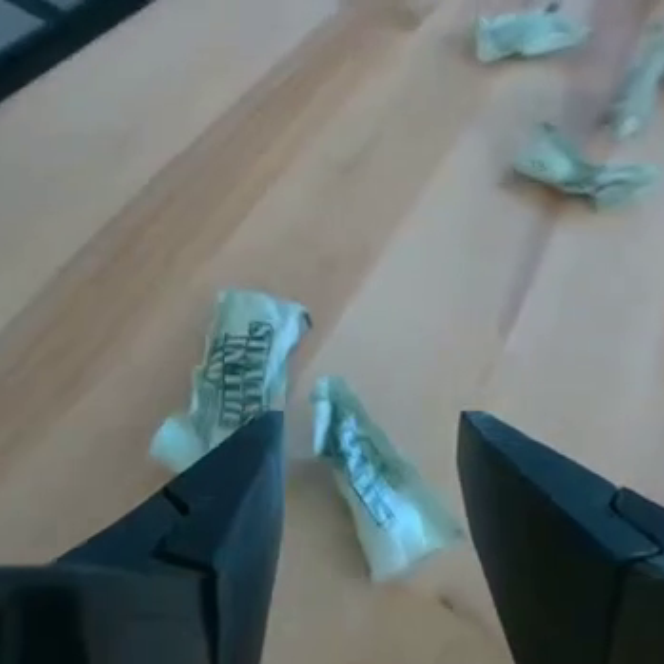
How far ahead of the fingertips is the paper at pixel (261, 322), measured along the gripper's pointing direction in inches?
2.3
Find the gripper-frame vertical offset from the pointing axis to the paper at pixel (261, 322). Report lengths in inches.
0.1 up
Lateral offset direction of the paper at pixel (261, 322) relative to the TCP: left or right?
left
